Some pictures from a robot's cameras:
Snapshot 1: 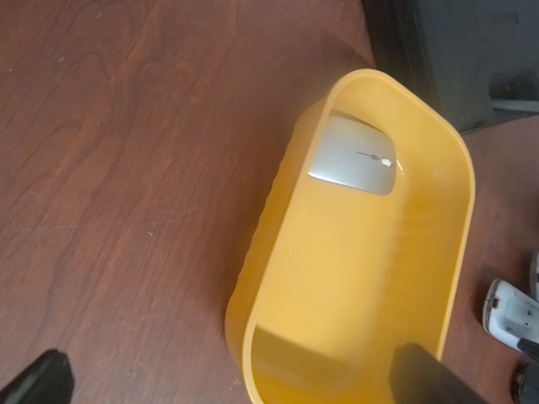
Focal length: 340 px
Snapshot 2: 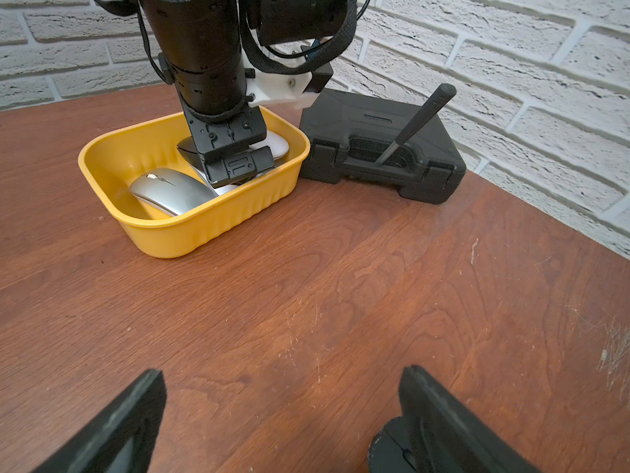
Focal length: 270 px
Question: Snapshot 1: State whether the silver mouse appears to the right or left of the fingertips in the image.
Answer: Right

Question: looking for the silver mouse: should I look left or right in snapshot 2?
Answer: Left

